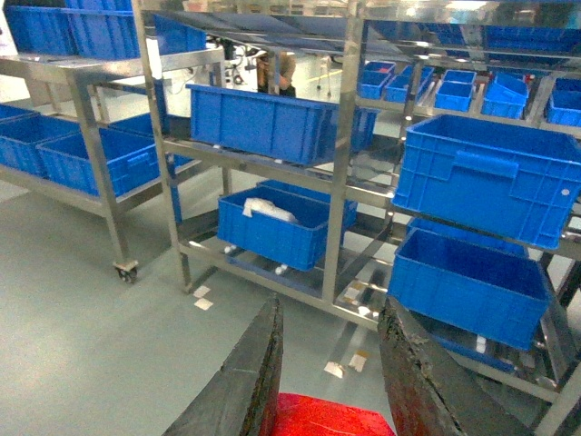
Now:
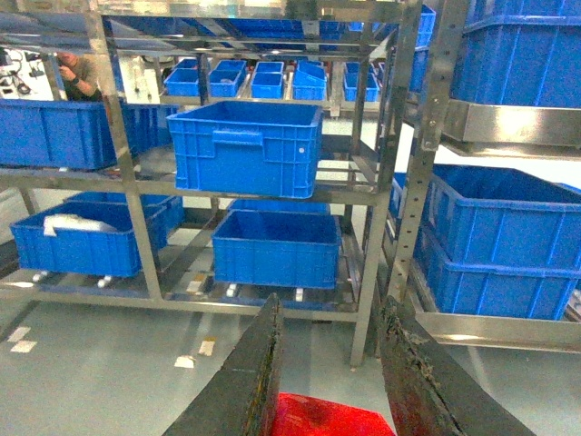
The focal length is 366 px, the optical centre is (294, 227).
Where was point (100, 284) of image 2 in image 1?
[277, 271]
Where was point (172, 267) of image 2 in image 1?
[346, 272]
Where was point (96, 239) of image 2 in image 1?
[284, 228]
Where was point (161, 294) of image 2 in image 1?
[333, 298]
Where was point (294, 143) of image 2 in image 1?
[558, 183]
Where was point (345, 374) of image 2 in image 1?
out of view
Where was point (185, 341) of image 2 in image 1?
[337, 347]
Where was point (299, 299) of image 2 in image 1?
[480, 350]
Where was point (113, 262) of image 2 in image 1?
[293, 254]
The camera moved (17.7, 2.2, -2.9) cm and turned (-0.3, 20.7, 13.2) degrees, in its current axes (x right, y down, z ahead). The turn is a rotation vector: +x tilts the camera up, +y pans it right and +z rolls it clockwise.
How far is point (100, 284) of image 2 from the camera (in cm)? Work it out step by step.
Match in image 1: (277, 271)
Lens distortion: small
Corrected for the turn = (277, 271) rotated by (0.3, -20.7, -13.2) degrees = (149, 292)
Shift in x = 149 - 100 = 49 px
Pixels from centre = 149 - 294 = -145 px
Depth = (focal length · move right - pixels from centre · move ahead) / shift = (366 · 17.7 - (-145) · (-2.9)) / 49 = (6478.2 - 420.5) / 49 = 6057.7 / 49 = 123.6 cm
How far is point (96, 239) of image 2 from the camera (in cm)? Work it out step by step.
Match in image 1: (284, 228)
Lens distortion: small
Corrected for the turn = (284, 228) rotated by (0.3, -20.7, -13.2) degrees = (146, 245)
Shift in x = 146 - 96 = 50 px
Pixels from centre = 146 - 294 = -148 px
Depth = (focal length · move right - pixels from centre · move ahead) / shift = (366 · 17.7 - (-148) · (-2.9)) / 50 = (6478.2 - 429.2) / 50 = 6049 / 50 = 121.0 cm
